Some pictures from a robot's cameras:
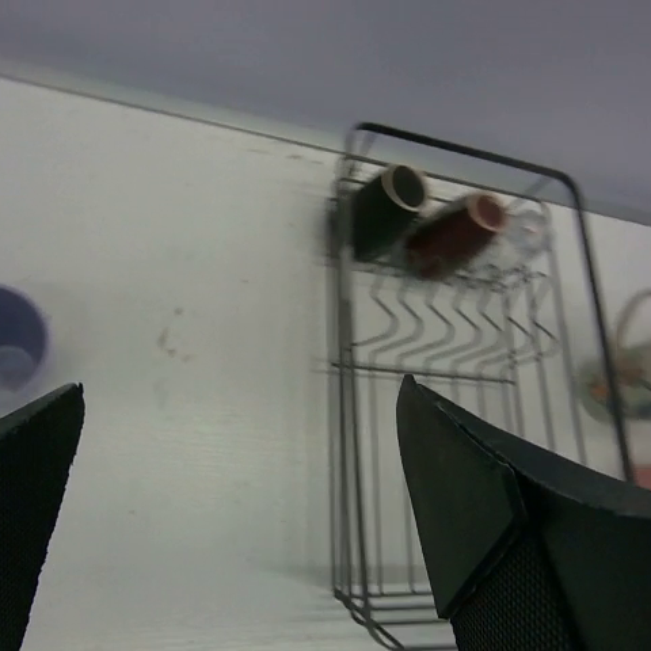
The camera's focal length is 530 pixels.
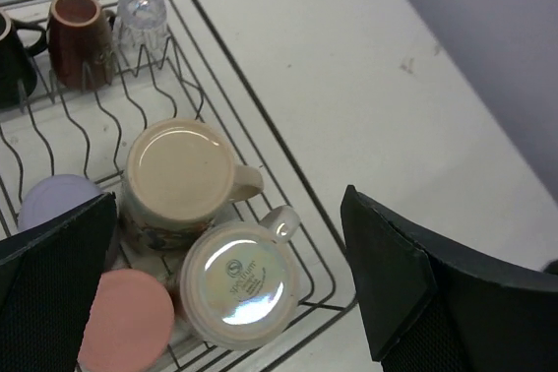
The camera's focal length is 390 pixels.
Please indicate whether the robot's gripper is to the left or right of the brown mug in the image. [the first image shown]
left
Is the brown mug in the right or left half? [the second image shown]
left
